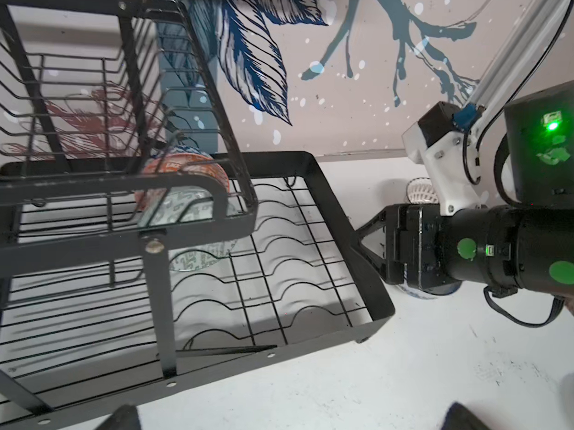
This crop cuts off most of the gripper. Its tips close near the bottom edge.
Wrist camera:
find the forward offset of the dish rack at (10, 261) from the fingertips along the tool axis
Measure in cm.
4.8
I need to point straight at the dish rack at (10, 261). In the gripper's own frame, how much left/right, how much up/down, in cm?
left: 11.1 and up: 2.5
